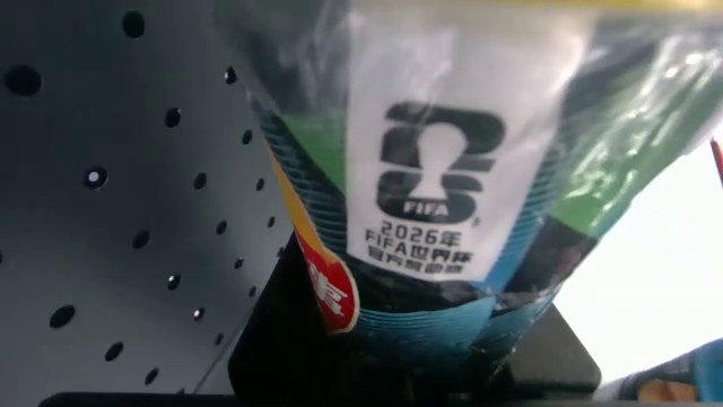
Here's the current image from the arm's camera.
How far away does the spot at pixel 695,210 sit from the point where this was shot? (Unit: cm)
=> Estimated at 32.7 cm.
